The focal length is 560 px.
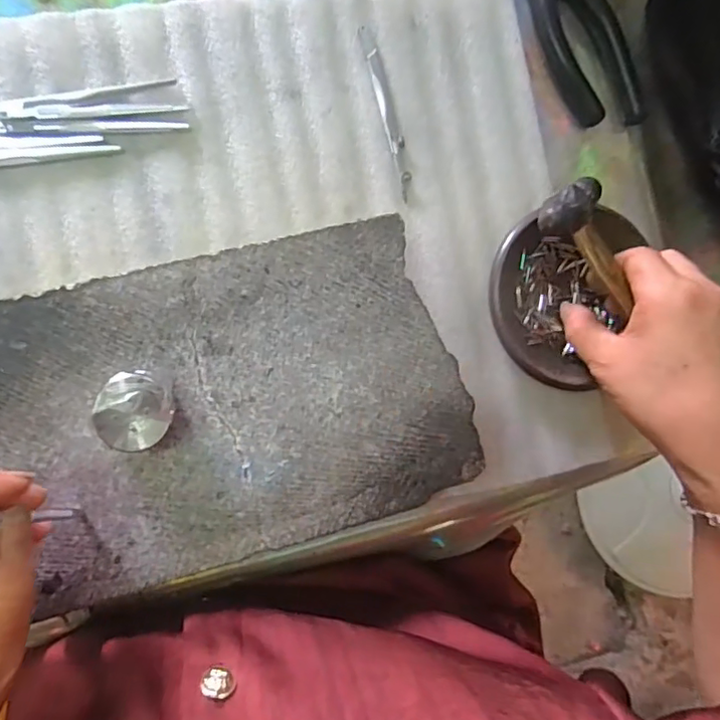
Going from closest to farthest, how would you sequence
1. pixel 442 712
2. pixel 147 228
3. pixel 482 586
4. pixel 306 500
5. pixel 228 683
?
pixel 442 712 → pixel 228 683 → pixel 306 500 → pixel 147 228 → pixel 482 586

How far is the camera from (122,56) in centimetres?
30.8

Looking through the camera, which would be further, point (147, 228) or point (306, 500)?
point (147, 228)

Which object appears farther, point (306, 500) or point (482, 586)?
point (482, 586)

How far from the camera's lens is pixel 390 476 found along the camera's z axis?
29.5cm

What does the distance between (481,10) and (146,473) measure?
1.108 ft

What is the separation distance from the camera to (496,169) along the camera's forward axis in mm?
358

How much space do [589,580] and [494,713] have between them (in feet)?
2.98

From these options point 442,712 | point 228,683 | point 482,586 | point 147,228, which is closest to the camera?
point 442,712

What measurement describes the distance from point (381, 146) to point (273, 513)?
8.83 inches

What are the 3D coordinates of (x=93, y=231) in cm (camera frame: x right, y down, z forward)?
(-15.2, -7.3, 30.9)

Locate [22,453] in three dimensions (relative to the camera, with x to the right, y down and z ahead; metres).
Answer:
(-0.157, 0.043, 0.255)

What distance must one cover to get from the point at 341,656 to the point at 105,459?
0.454 feet

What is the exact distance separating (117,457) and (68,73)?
0.22 meters

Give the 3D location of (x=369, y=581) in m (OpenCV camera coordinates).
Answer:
(0.005, 0.136, 0.352)

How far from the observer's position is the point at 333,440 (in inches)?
11.32

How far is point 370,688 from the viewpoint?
223mm

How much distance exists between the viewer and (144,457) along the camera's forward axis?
268 millimetres

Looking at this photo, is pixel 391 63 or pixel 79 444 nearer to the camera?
pixel 79 444

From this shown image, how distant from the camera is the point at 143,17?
31.2cm

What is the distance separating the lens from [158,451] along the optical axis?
0.881ft

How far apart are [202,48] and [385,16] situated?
0.11 m

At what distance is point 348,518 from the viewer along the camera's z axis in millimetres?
291
